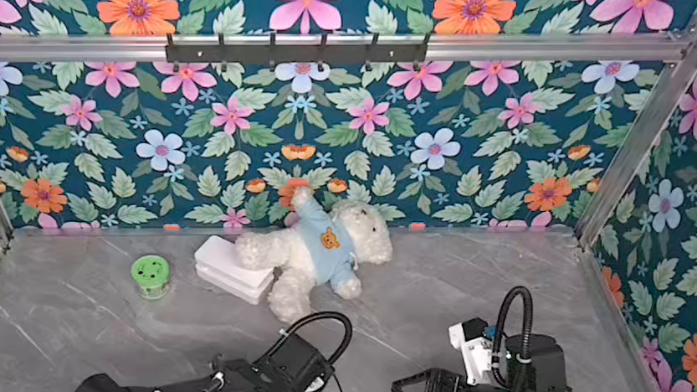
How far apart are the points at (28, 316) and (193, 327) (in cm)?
30.2
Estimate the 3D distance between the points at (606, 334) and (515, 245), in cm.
23.9
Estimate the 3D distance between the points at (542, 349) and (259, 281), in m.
0.51
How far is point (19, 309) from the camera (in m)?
1.11
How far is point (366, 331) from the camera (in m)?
1.08
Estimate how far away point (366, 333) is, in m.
1.07
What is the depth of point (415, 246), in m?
1.22
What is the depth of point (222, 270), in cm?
110.7
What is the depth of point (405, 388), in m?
0.85
